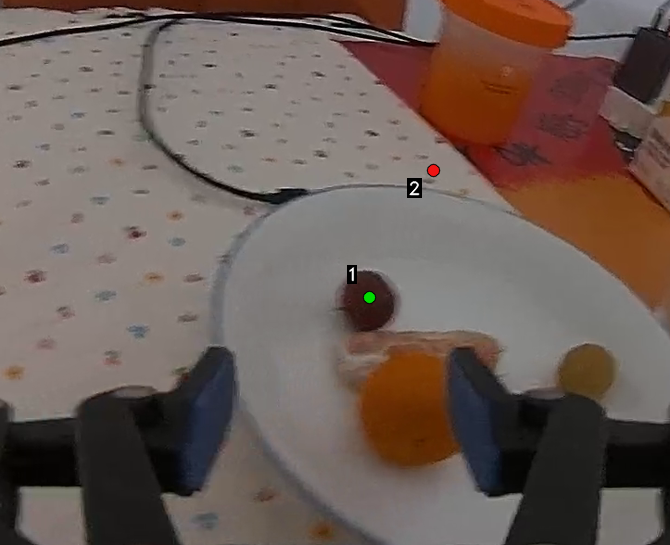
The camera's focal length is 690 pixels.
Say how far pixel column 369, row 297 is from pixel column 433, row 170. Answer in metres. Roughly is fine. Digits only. 0.17
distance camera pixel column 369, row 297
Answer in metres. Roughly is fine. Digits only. 0.28
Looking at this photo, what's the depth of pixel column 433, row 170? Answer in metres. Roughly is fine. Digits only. 0.43
